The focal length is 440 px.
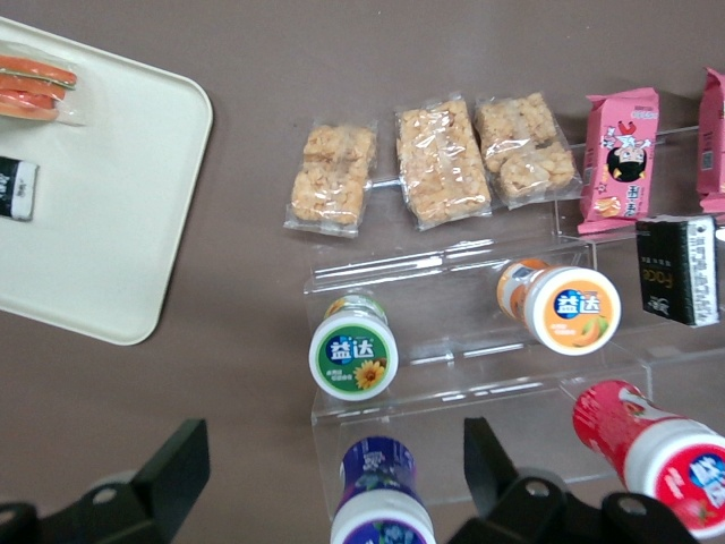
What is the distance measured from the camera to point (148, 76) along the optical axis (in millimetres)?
412

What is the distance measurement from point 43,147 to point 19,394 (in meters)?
0.251

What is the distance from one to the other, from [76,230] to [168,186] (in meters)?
0.102

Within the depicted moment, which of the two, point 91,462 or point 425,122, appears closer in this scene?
point 425,122

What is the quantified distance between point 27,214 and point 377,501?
1.388 ft

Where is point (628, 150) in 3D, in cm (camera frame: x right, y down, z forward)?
(21.6, -10.1, 35.8)

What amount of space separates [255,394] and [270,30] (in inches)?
14.08

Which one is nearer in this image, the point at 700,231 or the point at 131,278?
the point at 700,231

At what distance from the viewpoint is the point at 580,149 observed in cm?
40.0

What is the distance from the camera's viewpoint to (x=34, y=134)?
0.417 meters

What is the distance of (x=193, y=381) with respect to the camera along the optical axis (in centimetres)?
44.3

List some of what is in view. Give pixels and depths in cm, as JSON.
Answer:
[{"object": "blue-lidded bottle", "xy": [378, 499], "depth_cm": 22.2}]

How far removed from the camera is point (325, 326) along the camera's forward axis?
0.876 ft

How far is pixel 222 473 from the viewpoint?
45.3cm

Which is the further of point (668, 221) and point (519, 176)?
point (519, 176)

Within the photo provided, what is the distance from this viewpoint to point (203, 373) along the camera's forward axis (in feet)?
1.453

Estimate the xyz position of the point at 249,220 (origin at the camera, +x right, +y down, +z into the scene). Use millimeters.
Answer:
(-116, -51, 429)

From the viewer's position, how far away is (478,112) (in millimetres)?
404
